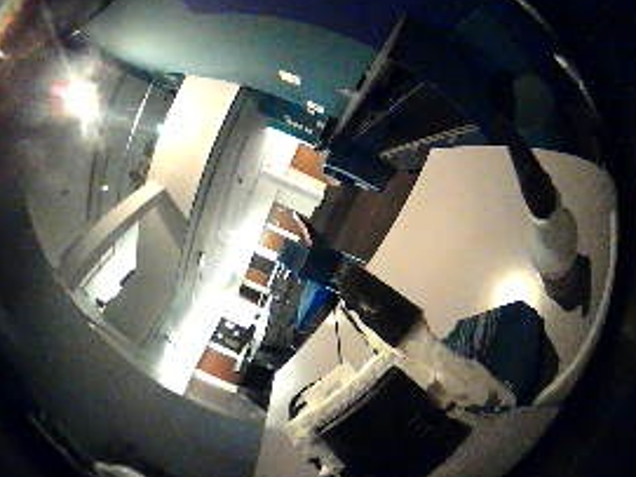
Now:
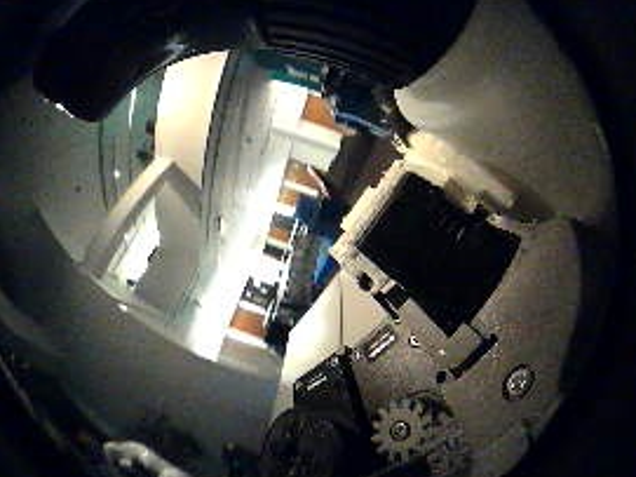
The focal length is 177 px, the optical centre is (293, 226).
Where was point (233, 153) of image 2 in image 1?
[223, 191]
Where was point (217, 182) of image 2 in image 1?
[204, 217]
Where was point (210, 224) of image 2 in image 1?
[190, 258]
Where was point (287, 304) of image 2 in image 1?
[268, 346]
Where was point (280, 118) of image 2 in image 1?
[270, 163]
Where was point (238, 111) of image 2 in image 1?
[234, 151]
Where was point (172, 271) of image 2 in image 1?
[144, 300]
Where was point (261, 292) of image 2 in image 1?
[234, 335]
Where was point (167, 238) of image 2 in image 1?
[145, 265]
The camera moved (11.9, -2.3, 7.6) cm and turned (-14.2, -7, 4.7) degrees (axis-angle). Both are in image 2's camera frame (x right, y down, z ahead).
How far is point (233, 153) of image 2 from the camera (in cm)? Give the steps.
Same point in image 1: (223, 191)
Lens distortion: small
With the camera's turn undone = (223, 191) rotated by (14.2, 7, -4.7) degrees = (238, 150)
Parallax in x = 238 - 233 = 5 px, too small to triangulate
Depth ≈ 422.1 cm
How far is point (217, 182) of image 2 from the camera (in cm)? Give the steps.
Same point in image 1: (204, 217)
Lens distortion: small
With the camera's turn undone = (204, 217) rotated by (14.2, 7, -4.7) degrees = (225, 180)
Parallax in x = 225 - 217 = 8 px, too small to triangulate
Depth ≈ 404.9 cm
